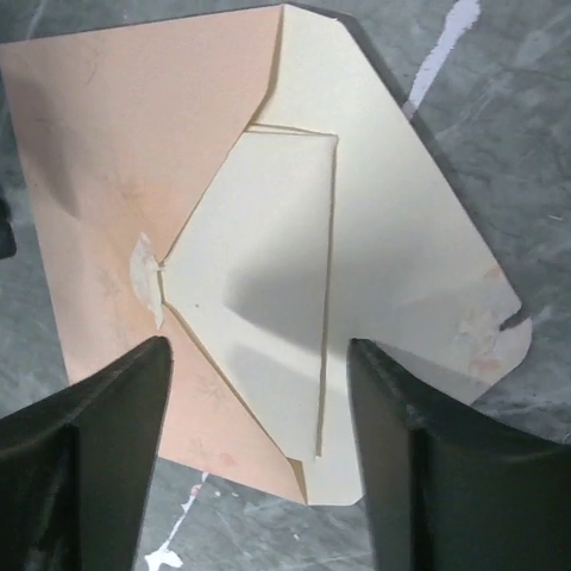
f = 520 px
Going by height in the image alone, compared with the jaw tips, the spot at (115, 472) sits lower.
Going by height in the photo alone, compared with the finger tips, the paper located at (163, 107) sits higher.
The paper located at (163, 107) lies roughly 77 mm from the fingertips.
